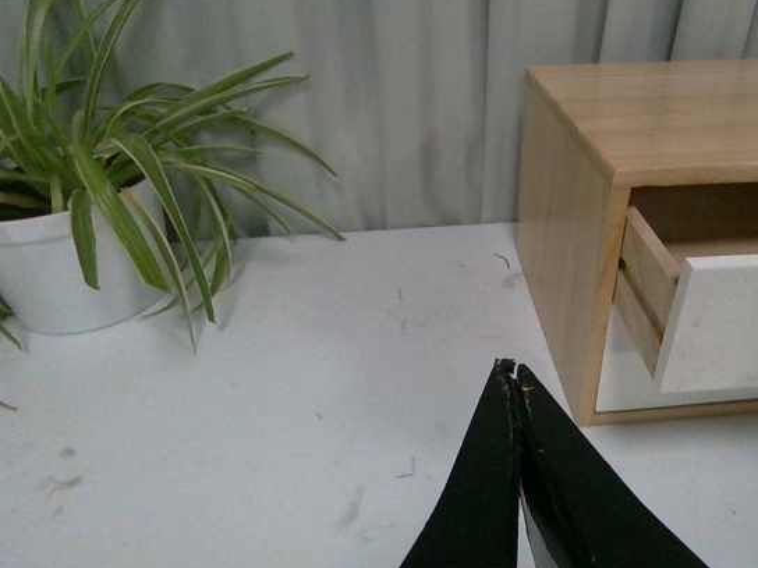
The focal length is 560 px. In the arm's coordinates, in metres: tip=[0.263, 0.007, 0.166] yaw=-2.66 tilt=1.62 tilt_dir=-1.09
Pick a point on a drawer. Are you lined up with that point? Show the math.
Drawer: pixel (753, 323)
Where the gripper would land if lowered vertically: below the picture
Gap right in the picture ≈ 0.141 m
Gap up in the picture ≈ 0.136 m
Picture right, in the arm's axes = (cos(yaw), sin(yaw)) = (cos(-2.66), sin(-2.66)) = (-0.886, -0.463)
Picture up, in the arm's axes = (-sin(yaw), cos(yaw)) = (0.463, -0.886)
Move = gap right × picture right + gap up × picture up = 0.141 × (-0.886, -0.463) + 0.136 × (0.463, -0.886) = (-0.062, -0.186) m
New position = tip + move = (0.263, 0.007) + (-0.062, -0.186) = (0.201, -0.179) m
Length of the move = √((-0.062)² + (-0.186)²) = 0.196 m
Lined up (within 0.02 m)? 0.196 ≥ 0.02, so no
